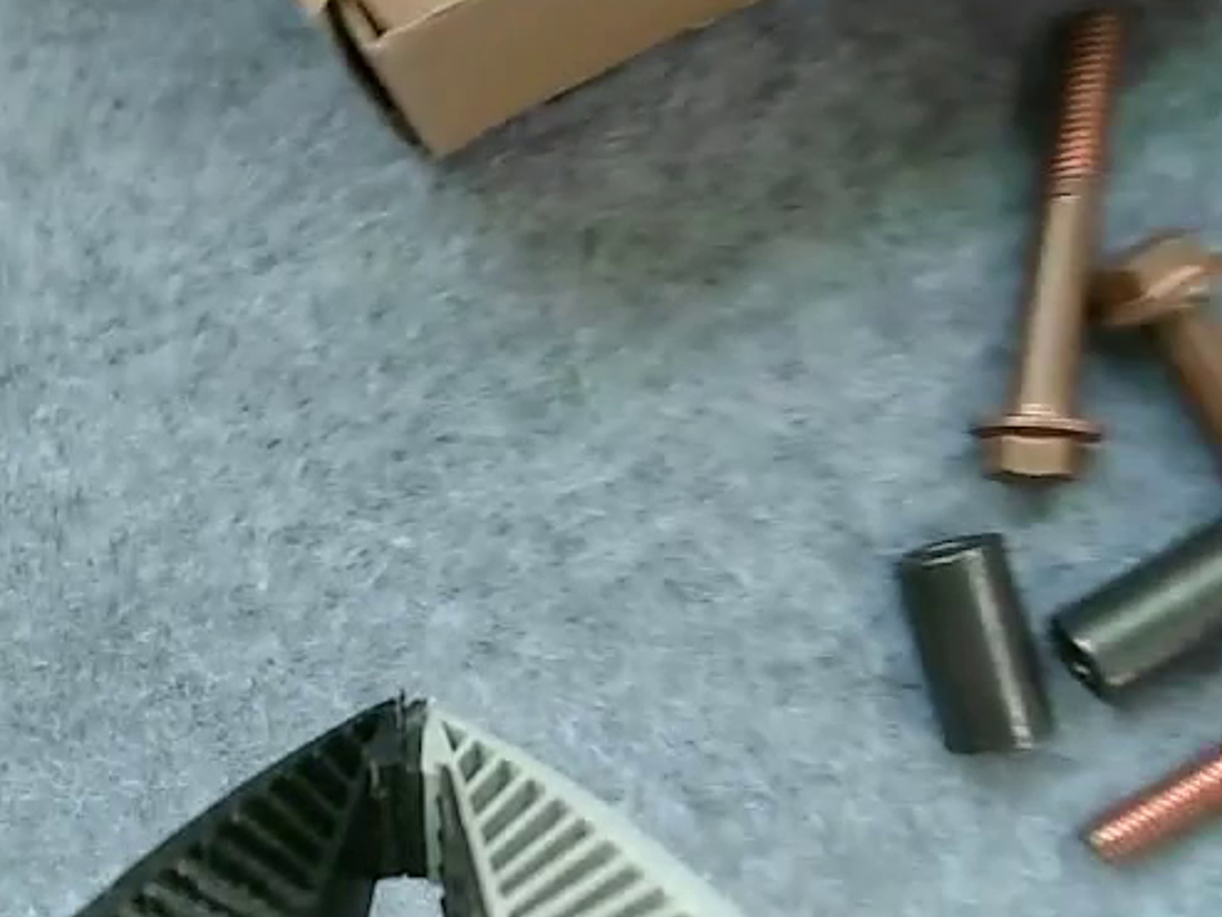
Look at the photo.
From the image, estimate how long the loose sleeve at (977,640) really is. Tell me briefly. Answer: close to 3.4 cm
